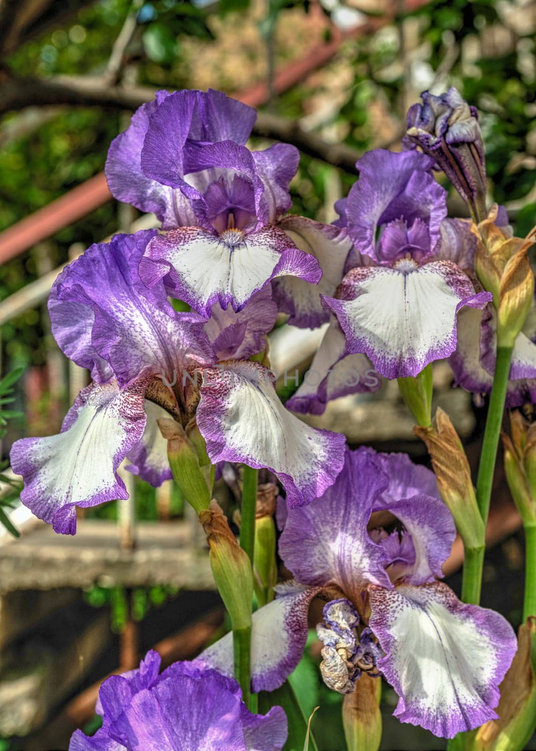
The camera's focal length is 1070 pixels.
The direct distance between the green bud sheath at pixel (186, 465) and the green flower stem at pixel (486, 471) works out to 15.2 cm.
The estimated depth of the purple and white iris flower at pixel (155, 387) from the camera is 51.2 cm.
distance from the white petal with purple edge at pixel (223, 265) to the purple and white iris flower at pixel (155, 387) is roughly 7.0 cm
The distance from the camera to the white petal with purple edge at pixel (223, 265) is 48.8 cm.
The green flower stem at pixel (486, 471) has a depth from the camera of 53.7 cm.
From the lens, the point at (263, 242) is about 50.1 cm away.
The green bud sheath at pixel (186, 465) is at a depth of 50.2 cm.
